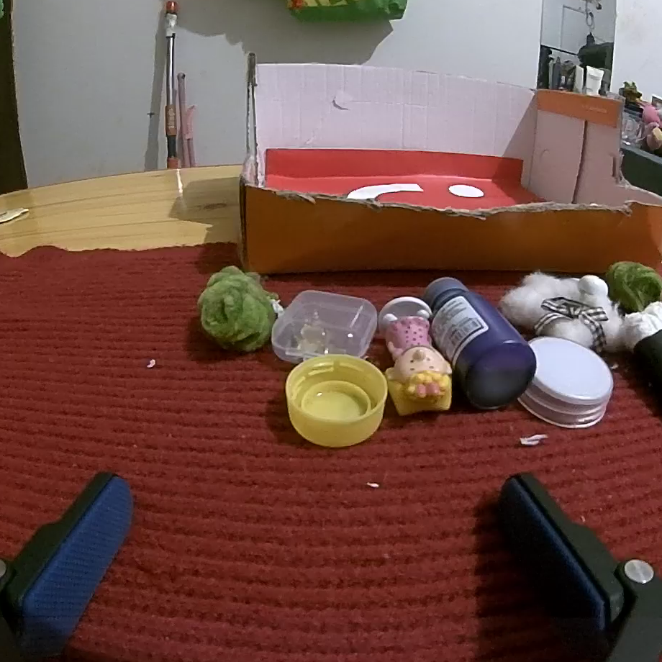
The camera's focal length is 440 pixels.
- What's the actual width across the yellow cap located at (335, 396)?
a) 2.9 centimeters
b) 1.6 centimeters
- a)
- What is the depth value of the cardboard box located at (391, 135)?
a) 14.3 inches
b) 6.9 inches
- a)
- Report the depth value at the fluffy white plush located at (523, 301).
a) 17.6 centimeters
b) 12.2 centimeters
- a)
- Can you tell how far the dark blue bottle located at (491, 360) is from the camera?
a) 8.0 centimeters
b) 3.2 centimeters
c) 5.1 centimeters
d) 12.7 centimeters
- d)
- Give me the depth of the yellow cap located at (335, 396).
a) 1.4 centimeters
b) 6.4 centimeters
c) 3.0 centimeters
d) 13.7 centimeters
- d)
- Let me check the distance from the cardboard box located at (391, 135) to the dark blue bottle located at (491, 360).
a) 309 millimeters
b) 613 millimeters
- a)
